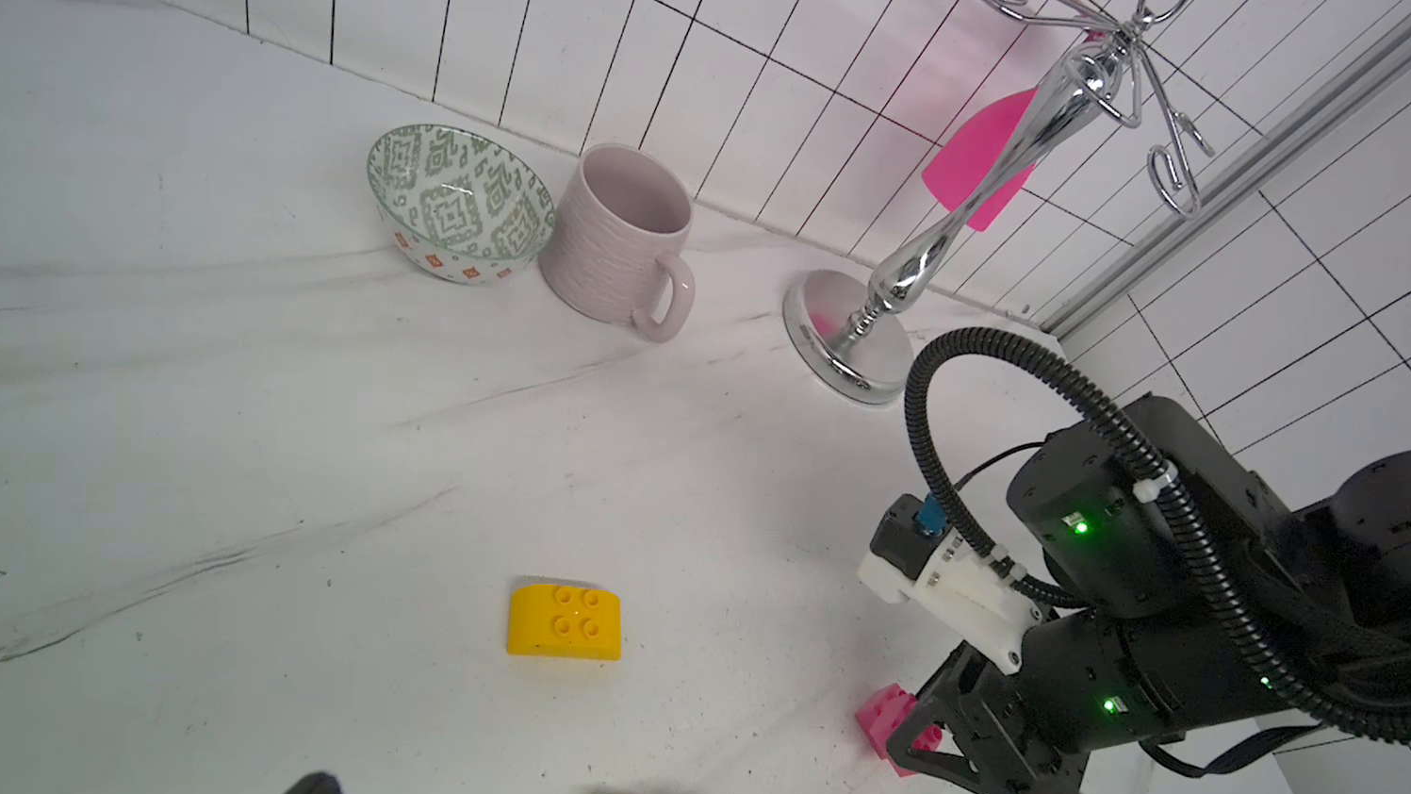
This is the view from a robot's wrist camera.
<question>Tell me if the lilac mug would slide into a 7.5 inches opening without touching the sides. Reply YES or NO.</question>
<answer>YES</answer>
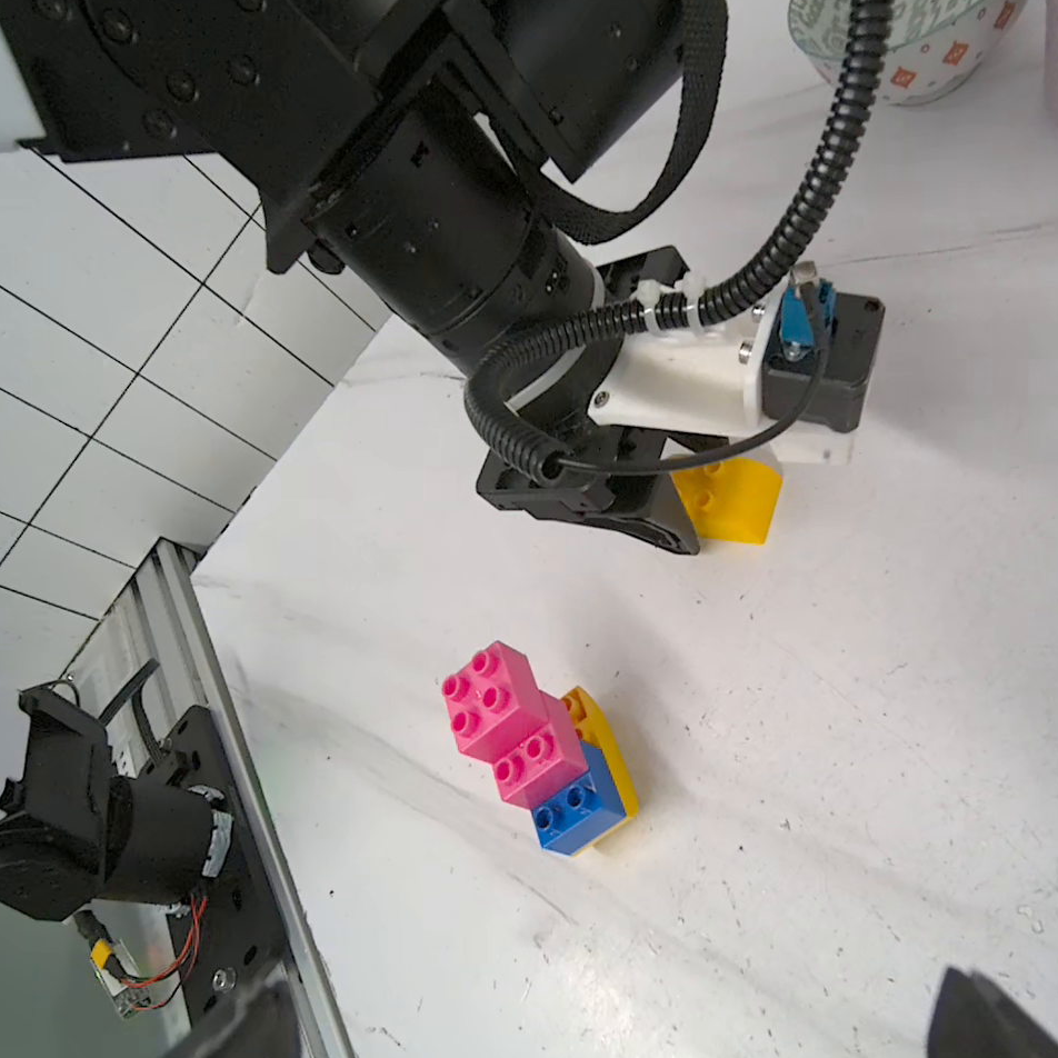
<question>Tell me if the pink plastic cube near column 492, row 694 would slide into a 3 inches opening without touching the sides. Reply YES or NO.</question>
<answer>YES</answer>
